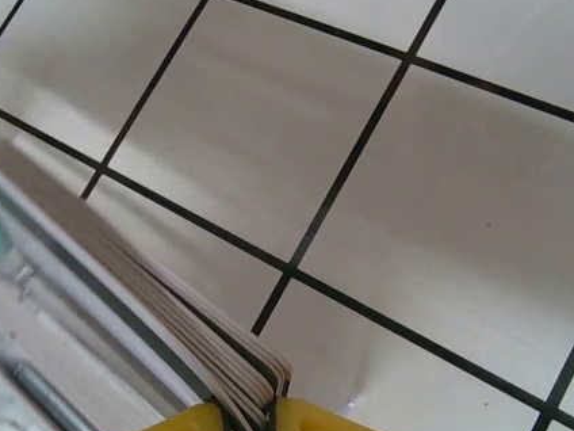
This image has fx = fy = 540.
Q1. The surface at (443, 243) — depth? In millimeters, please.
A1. 204 millimeters

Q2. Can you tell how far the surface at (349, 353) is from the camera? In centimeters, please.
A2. 19.8 centimeters

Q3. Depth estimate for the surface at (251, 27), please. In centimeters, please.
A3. 24.5 centimeters

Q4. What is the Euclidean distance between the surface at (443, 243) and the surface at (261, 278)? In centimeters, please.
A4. 7.0 centimeters

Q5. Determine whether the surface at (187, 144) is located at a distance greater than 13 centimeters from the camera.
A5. yes

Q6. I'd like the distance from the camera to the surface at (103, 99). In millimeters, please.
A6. 249 millimeters

